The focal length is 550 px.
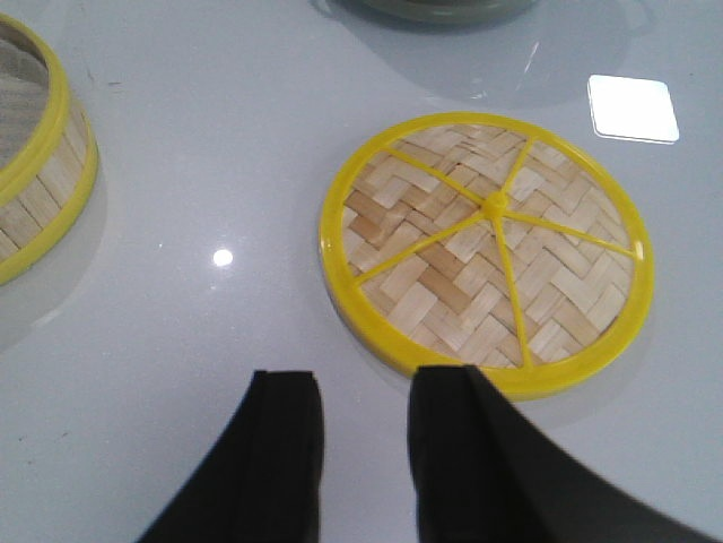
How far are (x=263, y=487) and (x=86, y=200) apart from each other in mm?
364

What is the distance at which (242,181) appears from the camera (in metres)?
0.410

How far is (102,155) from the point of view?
0.415 meters

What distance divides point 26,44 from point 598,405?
1.472 feet

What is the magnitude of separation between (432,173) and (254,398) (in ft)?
0.977

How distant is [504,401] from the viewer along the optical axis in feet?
0.320

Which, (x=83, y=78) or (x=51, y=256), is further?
(x=83, y=78)

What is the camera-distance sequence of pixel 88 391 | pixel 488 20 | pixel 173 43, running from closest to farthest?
pixel 88 391 → pixel 173 43 → pixel 488 20

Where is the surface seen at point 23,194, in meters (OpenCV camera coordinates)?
(-0.198, -0.038, 0.332)

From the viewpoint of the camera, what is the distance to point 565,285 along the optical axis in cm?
34.1

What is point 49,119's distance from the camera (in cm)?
34.5

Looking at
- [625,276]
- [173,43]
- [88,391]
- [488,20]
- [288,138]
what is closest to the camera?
[88,391]

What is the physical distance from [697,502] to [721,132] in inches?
11.93

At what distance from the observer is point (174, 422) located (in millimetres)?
316

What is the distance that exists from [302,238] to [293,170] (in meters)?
0.062

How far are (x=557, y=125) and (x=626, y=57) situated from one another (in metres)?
0.117

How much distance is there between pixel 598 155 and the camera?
44.2 cm

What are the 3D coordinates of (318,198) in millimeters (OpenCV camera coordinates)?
(-29, -44, 406)

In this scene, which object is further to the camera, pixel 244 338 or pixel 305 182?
pixel 305 182

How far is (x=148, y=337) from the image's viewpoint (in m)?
0.342

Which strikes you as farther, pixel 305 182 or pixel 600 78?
pixel 600 78

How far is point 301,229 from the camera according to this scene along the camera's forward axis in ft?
1.281

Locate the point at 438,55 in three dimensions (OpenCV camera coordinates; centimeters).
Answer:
(7.1, -17.8, 49.3)
